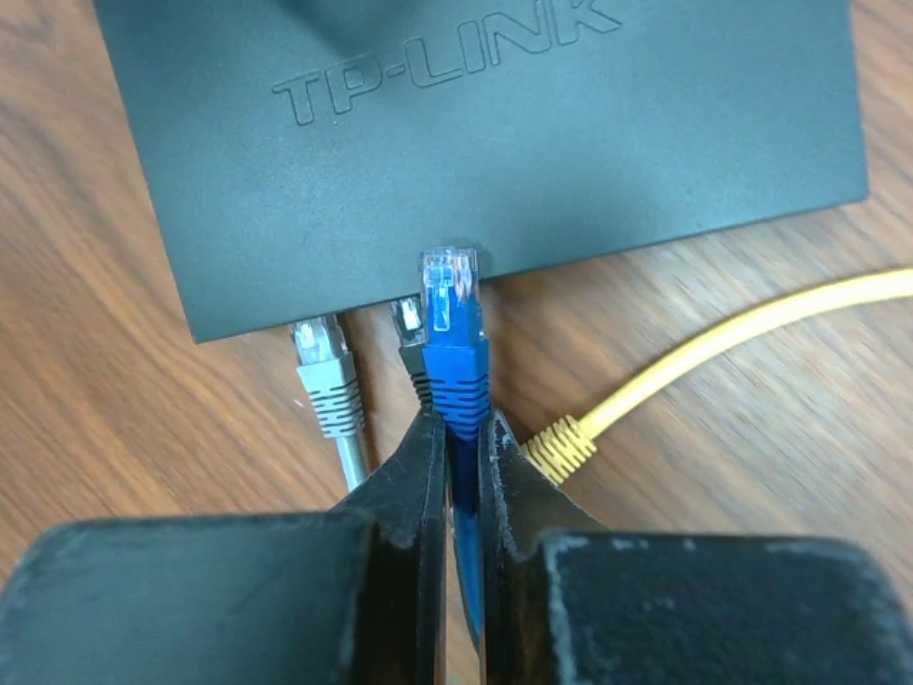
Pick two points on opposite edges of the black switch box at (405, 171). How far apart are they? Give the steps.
Physical size ≈ 16.2 cm
Edge pixels: (144, 171), (866, 171)
Apparent size = 866 - 144 = 722 px
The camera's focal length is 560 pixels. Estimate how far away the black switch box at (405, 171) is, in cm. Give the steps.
Depth = focal length × physical size / apparent size = 560 × 16.2 / 722 = 12.6 cm
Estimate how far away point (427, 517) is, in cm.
8.1
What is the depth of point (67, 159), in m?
0.17
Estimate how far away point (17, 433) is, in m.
0.20
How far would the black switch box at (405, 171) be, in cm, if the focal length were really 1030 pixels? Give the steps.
Depth = focal length × physical size / apparent size = 1030 × 16.2 / 722 = 23.1 cm
